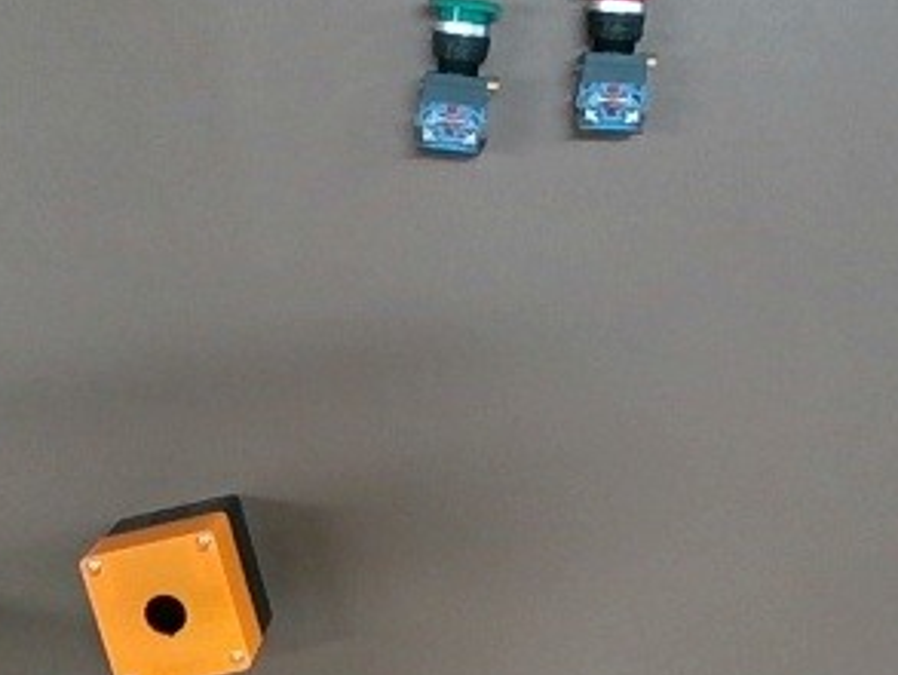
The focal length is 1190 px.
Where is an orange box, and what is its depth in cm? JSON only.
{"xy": [173, 584], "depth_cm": 60.8}
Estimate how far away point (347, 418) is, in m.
0.66
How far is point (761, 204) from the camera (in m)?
0.64
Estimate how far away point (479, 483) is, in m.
0.67
